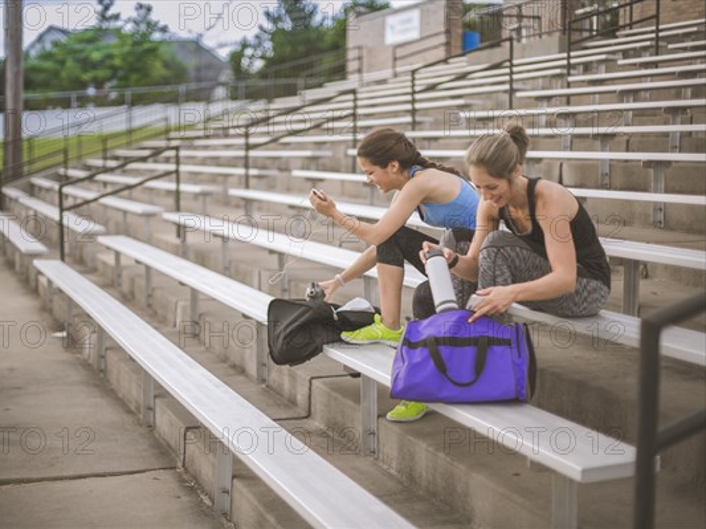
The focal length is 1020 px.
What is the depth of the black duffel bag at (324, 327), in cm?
365.0
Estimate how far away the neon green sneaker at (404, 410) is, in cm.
354.1
